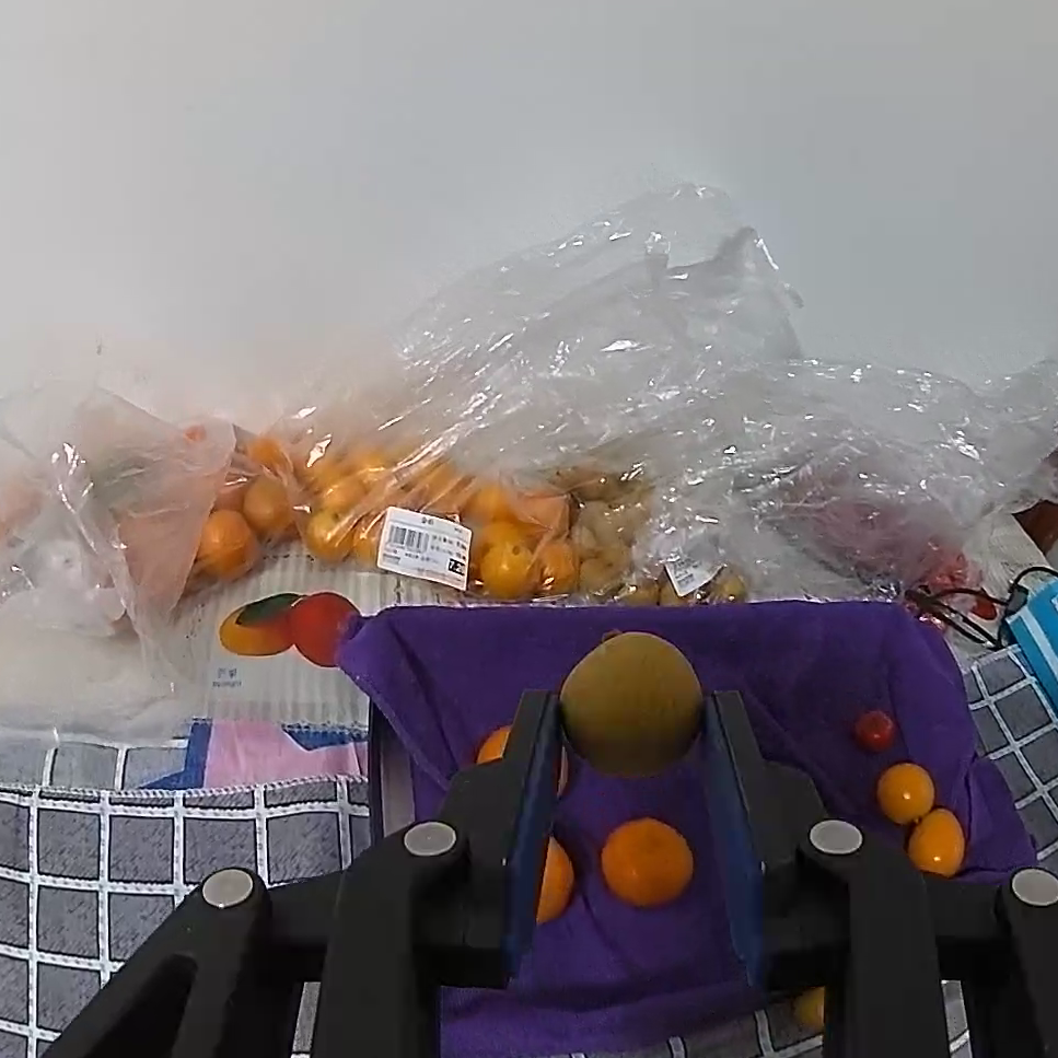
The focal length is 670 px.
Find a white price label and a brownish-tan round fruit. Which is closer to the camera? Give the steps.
White price label: pixel (430, 547), depth ≈ 36.7 cm
Brownish-tan round fruit: pixel (630, 700), depth ≈ 11.0 cm
Comparison: 11.0 < 36.7
Answer: brownish-tan round fruit
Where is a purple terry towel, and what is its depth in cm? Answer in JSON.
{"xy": [606, 977], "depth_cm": 24.2}
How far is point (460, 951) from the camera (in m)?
0.06
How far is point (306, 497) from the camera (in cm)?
37.2
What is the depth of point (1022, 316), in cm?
49.8
